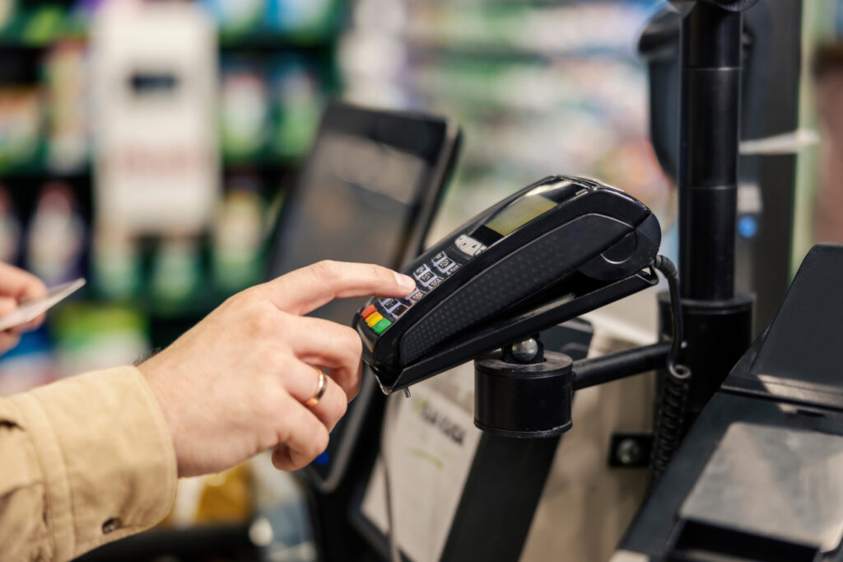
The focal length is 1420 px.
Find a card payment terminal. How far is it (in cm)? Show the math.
Position in the image: (512, 277)
Endpoints: (365, 353), (648, 208)
Apparent size = sqrt((648 - 365)^2 + (353 - 208)^2) = 318 px
Actual size ≈ 18.0 cm
Distance = focal length * actual size / apparent size = 1420 * 18.0 / 318 = 80.4 cm
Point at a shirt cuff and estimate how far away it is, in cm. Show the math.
Position in the image: (100, 457)
Endpoints: (88, 373), (111, 540)
Apparent size = sqrt((111 - 88)^2 + (540 - 373)^2) = 169 px
Actual size ≈ 9.2 cm
Distance = focal length * actual size / apparent size = 1420 * 9.2 / 169 = 77.3 cm
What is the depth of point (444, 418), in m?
1.045
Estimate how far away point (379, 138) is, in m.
1.184
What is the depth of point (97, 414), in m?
0.775
